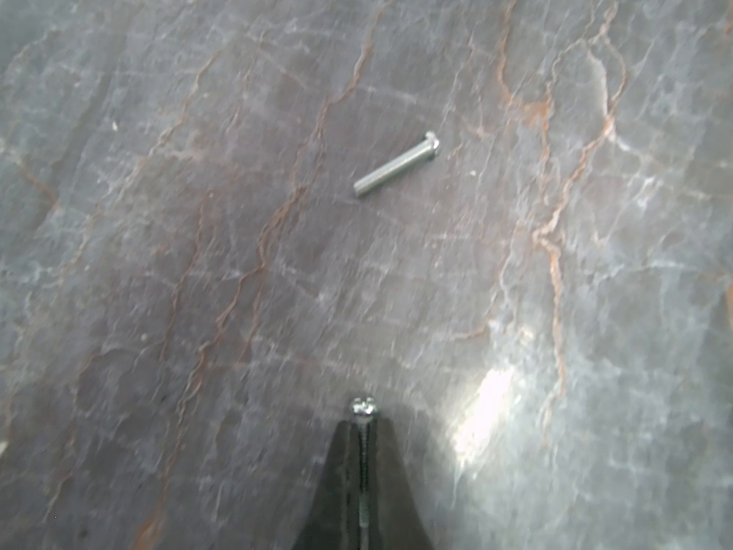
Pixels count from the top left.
What's the distance to the spot at pixel (522, 277) from the camera position? -> Roughly 10.9 cm from the viewpoint.
What is the distance between the spot at pixel (250, 389) and the spot at pixel (325, 100), measured point to point? -> approx 10.3 cm
distance camera the spot at pixel (629, 25) -> Roughly 12.4 cm.
The spot at pixel (250, 389) is how far from the camera? -> 10.2 cm, roughly.
Taking 6 cm as the threshold, is the spot at pixel (13, 271) beyond it from the camera? -> yes
